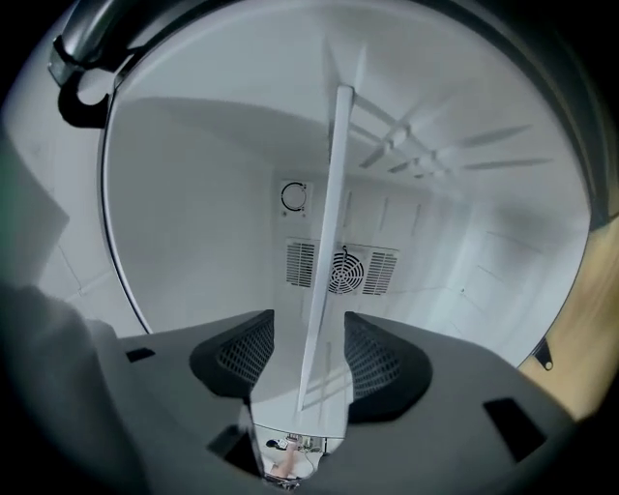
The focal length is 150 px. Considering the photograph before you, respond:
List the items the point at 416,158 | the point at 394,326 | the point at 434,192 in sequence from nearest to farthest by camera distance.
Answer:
the point at 394,326 → the point at 416,158 → the point at 434,192

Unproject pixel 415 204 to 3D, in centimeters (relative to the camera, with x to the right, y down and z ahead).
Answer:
(17.2, -6.4, 20.7)

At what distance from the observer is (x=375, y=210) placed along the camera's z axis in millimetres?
217

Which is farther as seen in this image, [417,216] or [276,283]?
[276,283]

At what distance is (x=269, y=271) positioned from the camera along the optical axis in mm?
267

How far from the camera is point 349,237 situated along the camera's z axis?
0.768 feet

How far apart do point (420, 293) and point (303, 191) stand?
0.30 metres

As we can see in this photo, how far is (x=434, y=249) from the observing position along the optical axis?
224mm

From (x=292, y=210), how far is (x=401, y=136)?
174 mm

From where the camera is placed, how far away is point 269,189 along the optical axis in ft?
0.71

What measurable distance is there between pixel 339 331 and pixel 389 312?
0.376 feet

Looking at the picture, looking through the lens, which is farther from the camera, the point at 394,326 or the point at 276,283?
the point at 276,283

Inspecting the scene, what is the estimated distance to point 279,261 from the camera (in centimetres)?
25.9

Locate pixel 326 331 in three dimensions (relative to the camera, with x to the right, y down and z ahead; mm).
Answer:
(36, 195, 296)

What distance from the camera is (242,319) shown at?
7.7cm

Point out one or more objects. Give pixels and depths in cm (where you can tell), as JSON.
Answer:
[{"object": "fridge", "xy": [185, 223]}, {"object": "shelf", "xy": [328, 223]}, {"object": "vent", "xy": [340, 268], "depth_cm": 24.7}]

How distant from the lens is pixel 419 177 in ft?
0.55

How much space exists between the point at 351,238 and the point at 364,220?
0.03m
